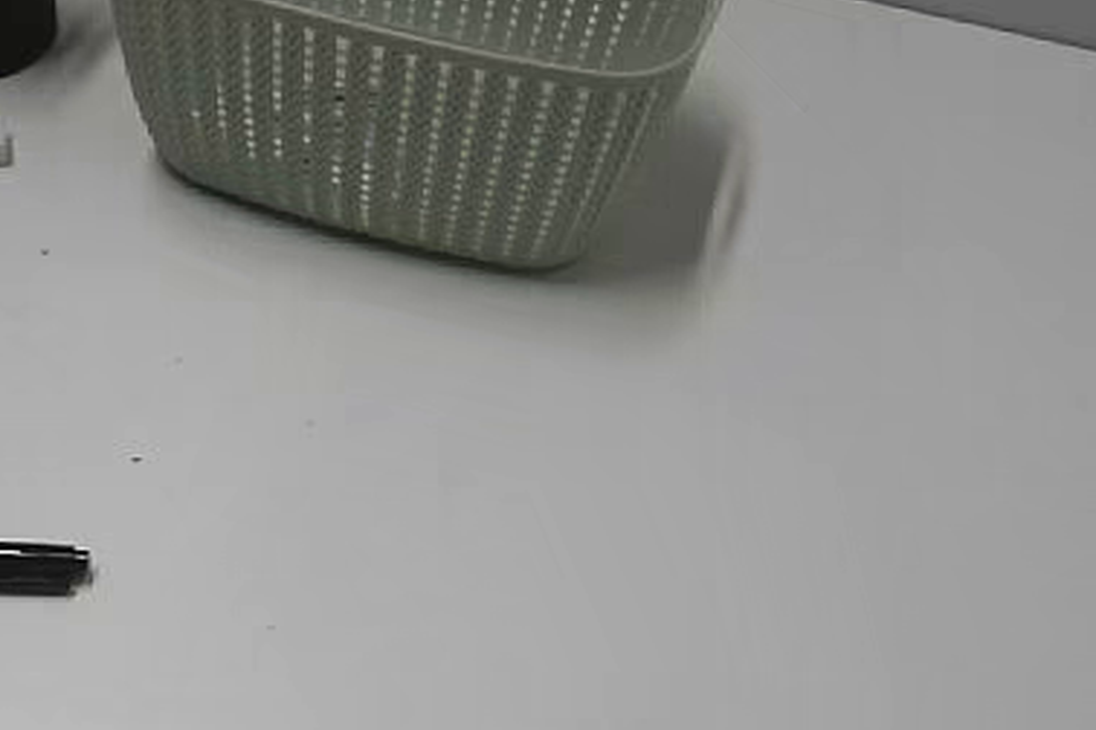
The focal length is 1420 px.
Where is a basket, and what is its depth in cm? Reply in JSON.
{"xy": [450, 91], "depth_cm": 45.0}
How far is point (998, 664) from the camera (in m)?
0.418
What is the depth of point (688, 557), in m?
0.434
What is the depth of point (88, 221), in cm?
51.1
